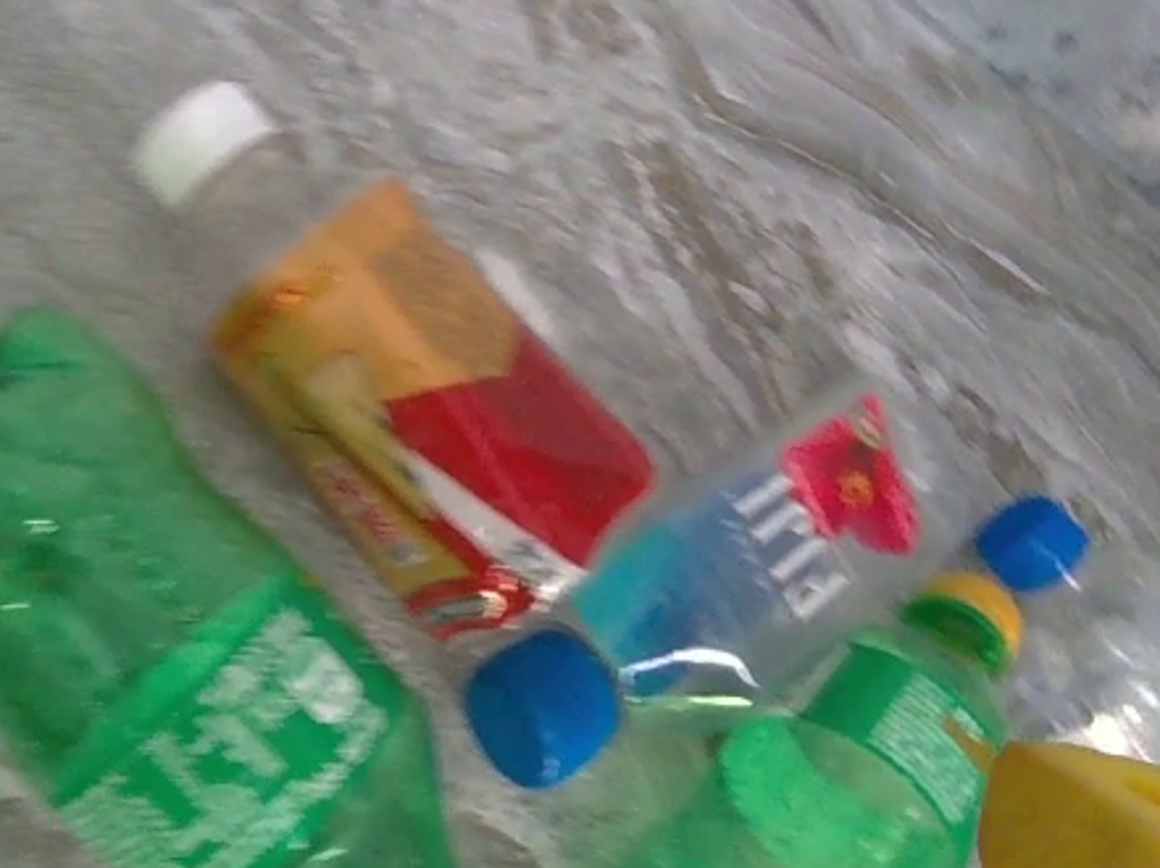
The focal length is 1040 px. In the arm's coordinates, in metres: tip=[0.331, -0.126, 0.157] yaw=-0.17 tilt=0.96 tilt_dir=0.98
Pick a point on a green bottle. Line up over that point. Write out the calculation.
Green bottle: at (169, 708)
Where the gripper would land: (182, 826)
Error right in the picture ~ -0.005 m
Error up in the picture ~ 0.017 m
Picture right, in the arm's axes = (cos(yaw), sin(yaw)) = (cos(-0.17), sin(-0.17)) = (0.986, -0.169)
Picture up, in the arm's axes = (-sin(yaw), cos(yaw)) = (0.169, 0.986)
Move = error right * picture right + error up * picture up = -0.005 * (0.986, -0.169) + 0.017 * (0.169, 0.986) = (-0.002, 0.018) m
New position = tip + move = (0.331, -0.126) + (-0.002, 0.018) = (0.329, -0.108) m
Distance to move = sqrt((-0.002)**2 + 0.018**2) = 0.018 m
Lined up already (within 0.02 m)? 0.018 < 0.02, so yes
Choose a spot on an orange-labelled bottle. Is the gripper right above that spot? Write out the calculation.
Orange-labelled bottle: at (403, 406)
Where the gripper would land: (182, 826)
Error right in the picture ~ 0.036 m
Error up in the picture ~ 0.079 m
Picture right, in the arm's axes = (cos(yaw), sin(yaw)) = (cos(-0.17), sin(-0.17)) = (0.986, -0.169)
Picture up, in the arm's axes = (-sin(yaw), cos(yaw)) = (0.169, 0.986)
Move = error right * picture right + error up * picture up = 0.036 * (0.986, -0.169) + 0.079 * (0.169, 0.986) = (0.049, 0.072) m
New position = tip + move = (0.331, -0.126) + (0.049, 0.072) = (0.380, -0.054) m
Distance to move = sqrt(0.049**2 + 0.072**2) = 0.087 m
Lined up (within 0.02 m)? 0.087 >= 0.02, so no
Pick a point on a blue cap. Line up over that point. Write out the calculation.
Blue cap: at (543, 708)
Where the gripper would land: (182, 826)
Error right in the picture ~ 0.076 m
Error up in the picture ~ 0.024 m
Picture right, in the arm's axes = (cos(yaw), sin(yaw)) = (cos(-0.17), sin(-0.17)) = (0.986, -0.169)
Picture up, in the arm's axes = (-sin(yaw), cos(yaw)) = (0.169, 0.986)
Move = error right * picture right + error up * picture up = 0.076 * (0.986, -0.169) + 0.024 * (0.169, 0.986) = (0.079, 0.011) m
New position = tip + move = (0.331, -0.126) + (0.079, 0.011) = (0.410, -0.115) m
Distance to move = sqrt(0.079**2 + 0.011**2) = 0.080 m
Lined up already (within 0.02 m)? 0.080 >= 0.02, so no
